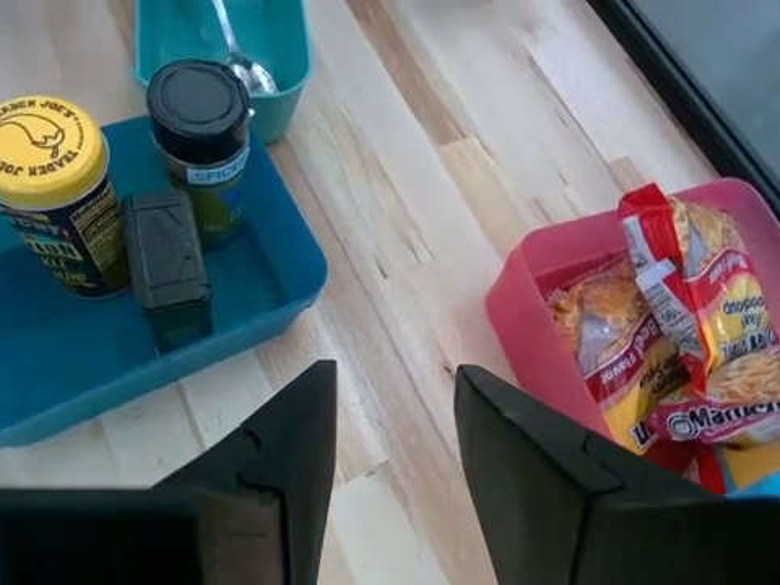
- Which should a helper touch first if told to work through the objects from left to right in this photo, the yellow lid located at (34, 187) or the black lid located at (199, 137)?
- The yellow lid.
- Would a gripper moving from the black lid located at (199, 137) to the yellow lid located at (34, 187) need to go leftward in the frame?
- Yes.
